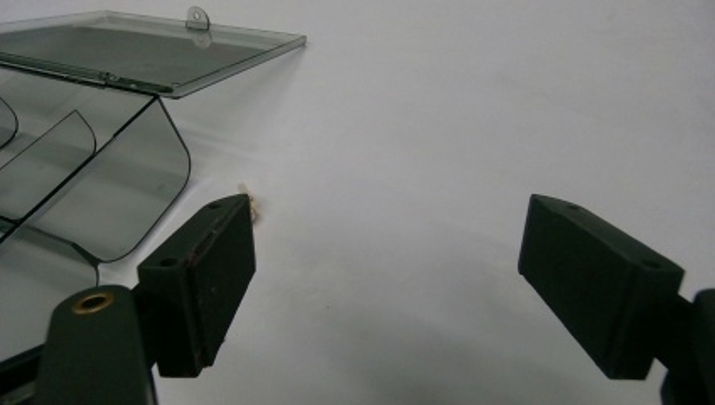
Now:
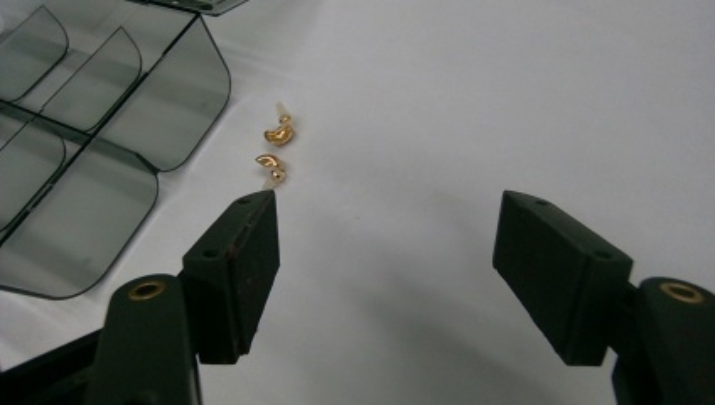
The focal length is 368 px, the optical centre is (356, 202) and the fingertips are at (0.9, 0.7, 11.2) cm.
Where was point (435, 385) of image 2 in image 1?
out of view
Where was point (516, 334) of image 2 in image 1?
out of view
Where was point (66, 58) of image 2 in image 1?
[13, 142]
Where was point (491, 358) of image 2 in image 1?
out of view
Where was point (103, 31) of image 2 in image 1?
[57, 115]
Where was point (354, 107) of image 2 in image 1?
[323, 186]
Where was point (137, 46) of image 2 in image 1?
[92, 129]
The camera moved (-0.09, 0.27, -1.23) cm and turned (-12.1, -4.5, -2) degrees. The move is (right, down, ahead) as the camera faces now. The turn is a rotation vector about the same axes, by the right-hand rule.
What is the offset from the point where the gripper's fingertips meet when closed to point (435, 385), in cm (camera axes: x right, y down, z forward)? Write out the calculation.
Same point in image 1: out of view, so can't triangulate
Depth by eye ≈ 12.0 cm
Right of the camera = (x - centre x) · depth / focal length = (435 - 356) · 12.0 / 368 = 2.6 cm
Down from the camera = (y - centre y) · depth / focal length = (385 - 202) · 12.0 / 368 = 6.0 cm
Offset = (right, down, depth) - fingertips = (2.6, 6.0, 12.0) - (0.9, 0.7, 11.2) = (1.7, 5.3, 0.8) cm
Is that point where the fingertips would close? no
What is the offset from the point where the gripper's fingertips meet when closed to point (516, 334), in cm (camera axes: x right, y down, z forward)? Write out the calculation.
Same point in image 1: out of view, so can't triangulate
Depth by eye ≈ 12.4 cm
Right of the camera = (x - centre x) · depth / focal length = (516 - 356) · 12.4 / 368 = 5.4 cm
Down from the camera = (y - centre y) · depth / focal length = (334 - 202) · 12.4 / 368 = 4.4 cm
Offset = (right, down, depth) - fingertips = (5.4, 4.4, 12.4) - (0.9, 0.7, 11.2) = (4.5, 3.7, 1.2) cm
Is that point where the fingertips would close? no
